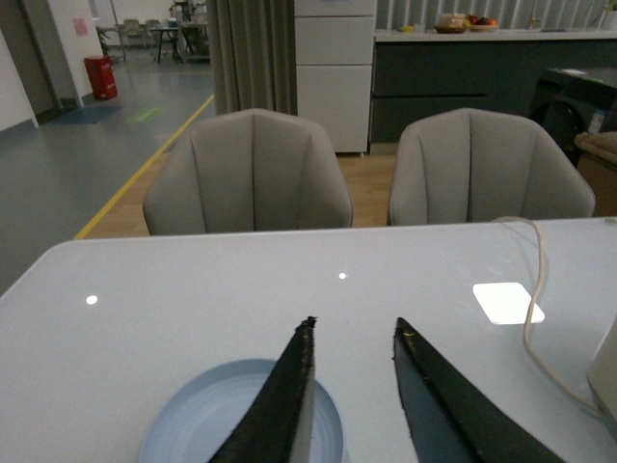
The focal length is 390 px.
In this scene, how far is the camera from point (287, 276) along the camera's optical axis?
64.9 centimetres

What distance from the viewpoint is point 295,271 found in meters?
0.662

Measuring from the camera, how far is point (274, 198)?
0.937 metres

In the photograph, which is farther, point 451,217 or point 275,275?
point 451,217

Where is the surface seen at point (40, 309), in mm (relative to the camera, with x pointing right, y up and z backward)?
(-414, -111, -589)

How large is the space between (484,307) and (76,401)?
0.553 metres

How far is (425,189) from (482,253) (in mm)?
256

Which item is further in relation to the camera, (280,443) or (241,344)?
(241,344)

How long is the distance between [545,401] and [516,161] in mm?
649

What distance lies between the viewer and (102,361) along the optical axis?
498 mm

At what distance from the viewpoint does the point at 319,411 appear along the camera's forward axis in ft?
1.360

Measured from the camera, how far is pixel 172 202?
2.911 ft

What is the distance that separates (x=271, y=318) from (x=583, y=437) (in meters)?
0.387

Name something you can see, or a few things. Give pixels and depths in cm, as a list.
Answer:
- plate (208, 420): 41.6 cm

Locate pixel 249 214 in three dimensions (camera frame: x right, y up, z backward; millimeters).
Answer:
(-149, 56, -970)

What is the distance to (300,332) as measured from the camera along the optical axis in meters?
0.091

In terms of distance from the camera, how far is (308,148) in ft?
2.953

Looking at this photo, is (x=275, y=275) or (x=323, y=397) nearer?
(x=323, y=397)
